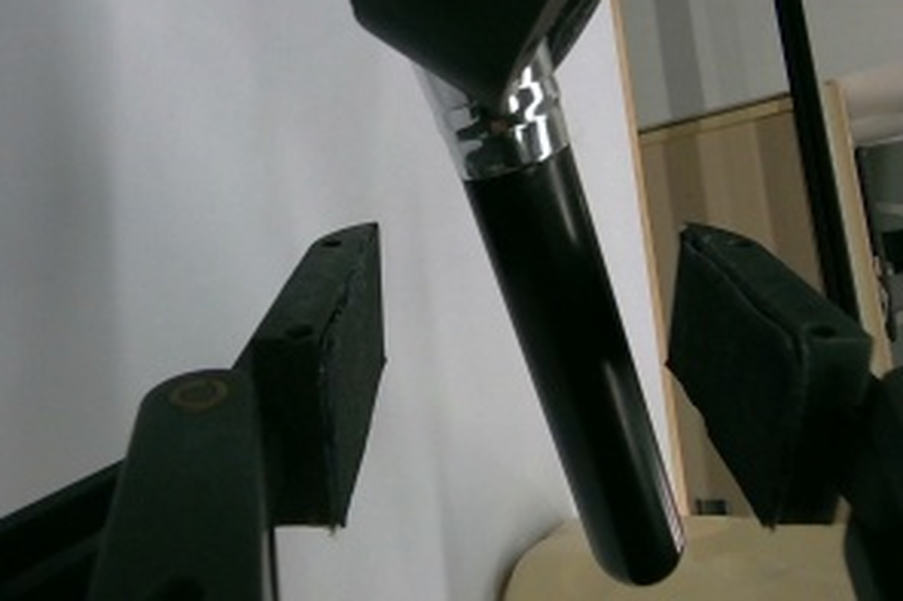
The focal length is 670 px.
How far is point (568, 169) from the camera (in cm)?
9.6
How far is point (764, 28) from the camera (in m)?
1.38
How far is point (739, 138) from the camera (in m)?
1.39
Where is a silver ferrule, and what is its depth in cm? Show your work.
Location: (504, 138)
Endpoints: (442, 130), (561, 100)
Size in pixels = √((561 − 442)² + (130 − 100)²) = 123 px
Actual size ≈ 1.7 cm
Distance = focal length × actual size ÷ size in pixels = 670 × 1.7 ÷ 123 = 9.3 cm
